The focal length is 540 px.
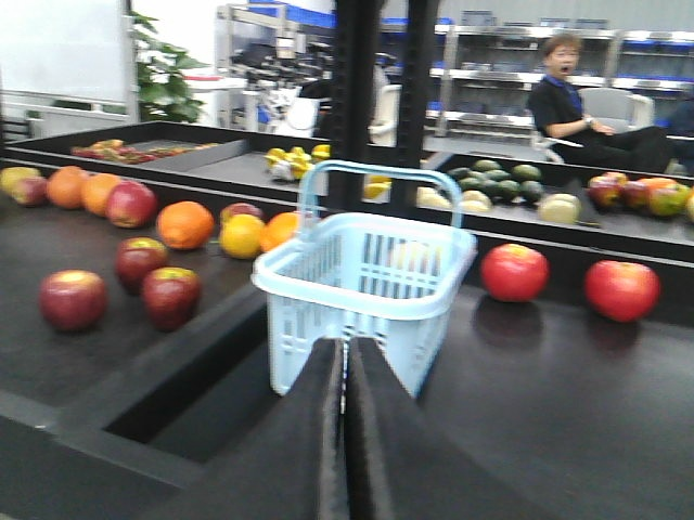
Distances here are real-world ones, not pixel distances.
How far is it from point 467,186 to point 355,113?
52.1cm

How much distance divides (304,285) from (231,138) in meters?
1.645

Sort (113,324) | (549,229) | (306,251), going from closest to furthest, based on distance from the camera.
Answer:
(306,251), (113,324), (549,229)

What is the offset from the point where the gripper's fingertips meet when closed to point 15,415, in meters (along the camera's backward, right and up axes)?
(-0.307, -0.259, -0.106)

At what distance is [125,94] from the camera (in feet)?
6.692

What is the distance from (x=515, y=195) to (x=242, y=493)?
4.789 ft

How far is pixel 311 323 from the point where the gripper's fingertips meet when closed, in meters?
0.413

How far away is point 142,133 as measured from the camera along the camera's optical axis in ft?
6.783

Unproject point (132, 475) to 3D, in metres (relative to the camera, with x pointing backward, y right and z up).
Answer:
(-0.380, -0.148, -0.163)

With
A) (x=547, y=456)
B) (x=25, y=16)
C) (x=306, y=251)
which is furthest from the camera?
(x=25, y=16)

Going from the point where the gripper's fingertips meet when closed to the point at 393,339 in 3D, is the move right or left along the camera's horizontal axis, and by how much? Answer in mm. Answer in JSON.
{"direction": "right", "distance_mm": 45}

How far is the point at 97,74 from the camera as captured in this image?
2.061 meters

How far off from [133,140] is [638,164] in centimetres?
259.8

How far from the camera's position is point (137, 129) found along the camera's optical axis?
80.45 inches

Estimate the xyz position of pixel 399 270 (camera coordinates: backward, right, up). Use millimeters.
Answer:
(-742, 76, -37)

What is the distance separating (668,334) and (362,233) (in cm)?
47.0

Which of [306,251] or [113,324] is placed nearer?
[306,251]

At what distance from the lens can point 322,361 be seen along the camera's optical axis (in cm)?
10.2

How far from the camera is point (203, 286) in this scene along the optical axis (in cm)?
85.3

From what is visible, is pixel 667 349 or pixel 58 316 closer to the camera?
pixel 58 316

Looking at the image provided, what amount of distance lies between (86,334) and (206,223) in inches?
13.90

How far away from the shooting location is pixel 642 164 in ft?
9.774

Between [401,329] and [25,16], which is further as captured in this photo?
[25,16]

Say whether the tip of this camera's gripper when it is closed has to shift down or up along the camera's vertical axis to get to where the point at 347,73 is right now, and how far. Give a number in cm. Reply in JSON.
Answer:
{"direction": "up", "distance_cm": 35.0}

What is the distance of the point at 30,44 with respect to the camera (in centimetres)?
214.4

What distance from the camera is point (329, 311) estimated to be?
1.691 ft

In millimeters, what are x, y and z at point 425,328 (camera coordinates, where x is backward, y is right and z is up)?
(-527, 80, -84)
